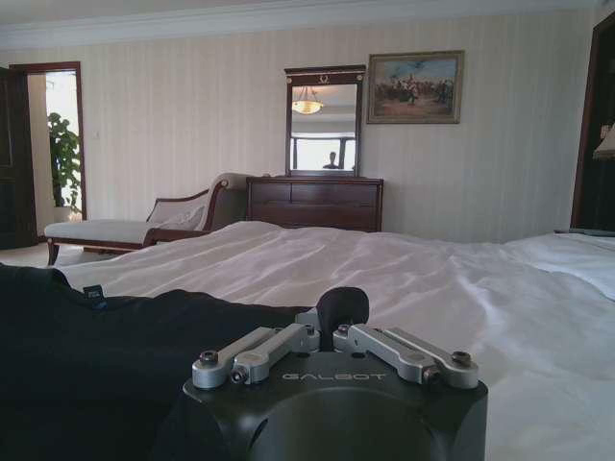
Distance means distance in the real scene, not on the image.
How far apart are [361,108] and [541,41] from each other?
1.523 m

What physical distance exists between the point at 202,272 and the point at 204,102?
3.374 metres

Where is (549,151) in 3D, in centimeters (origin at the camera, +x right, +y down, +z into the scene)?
(205.7, -69.3, 313.1)

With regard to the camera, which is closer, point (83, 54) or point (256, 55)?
point (256, 55)

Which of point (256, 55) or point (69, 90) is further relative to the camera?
point (69, 90)

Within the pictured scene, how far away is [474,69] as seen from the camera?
3.199 meters

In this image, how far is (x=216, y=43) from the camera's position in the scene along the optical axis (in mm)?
3673

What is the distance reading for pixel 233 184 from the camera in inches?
121.98

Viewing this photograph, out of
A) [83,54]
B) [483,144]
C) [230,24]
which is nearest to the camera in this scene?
[483,144]

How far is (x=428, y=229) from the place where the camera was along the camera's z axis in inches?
135.54

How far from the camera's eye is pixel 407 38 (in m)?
3.291

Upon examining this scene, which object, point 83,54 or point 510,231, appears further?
point 83,54

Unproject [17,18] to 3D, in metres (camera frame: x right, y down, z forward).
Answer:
(-2.990, -2.257, 3.928)

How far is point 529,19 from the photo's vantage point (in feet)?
10.033

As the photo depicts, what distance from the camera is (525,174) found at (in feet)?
10.486

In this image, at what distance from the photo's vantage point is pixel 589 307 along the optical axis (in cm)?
61.9

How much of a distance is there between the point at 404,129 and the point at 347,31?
102.9cm

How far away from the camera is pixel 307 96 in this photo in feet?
11.513

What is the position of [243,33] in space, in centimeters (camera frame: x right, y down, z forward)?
(-57.5, -193.4, 360.5)

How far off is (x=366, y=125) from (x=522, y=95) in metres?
1.306

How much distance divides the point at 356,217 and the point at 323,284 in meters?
2.390

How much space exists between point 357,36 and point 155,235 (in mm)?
2653

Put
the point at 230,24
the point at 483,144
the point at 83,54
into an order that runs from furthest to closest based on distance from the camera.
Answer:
the point at 83,54 > the point at 230,24 > the point at 483,144
